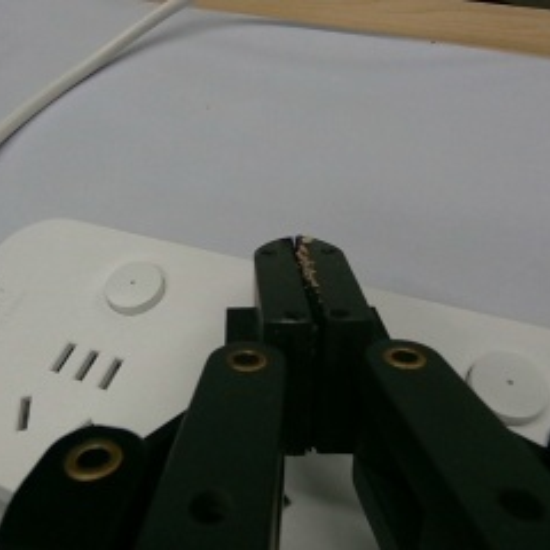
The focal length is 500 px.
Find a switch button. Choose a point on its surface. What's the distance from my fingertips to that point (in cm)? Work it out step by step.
Where the fingertips would meet: at (290, 303), depth ≈ 11.2 cm
Switch button: at (136, 287), depth ≈ 11.7 cm
Ahead = object depth - fingertip depth = 11.7 - 11.2 = 0.5 cm
Right of the fingertips ≈ -3.6 cm
Down from the fingertips ≈ -0.3 cm
Total distance = √(ahead² + right² + down²) = √(0.5² + (-3.6)² + (-0.3)²) = 3.6 cm
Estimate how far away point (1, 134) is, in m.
0.227
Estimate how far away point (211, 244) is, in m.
0.171
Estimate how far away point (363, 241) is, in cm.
16.4
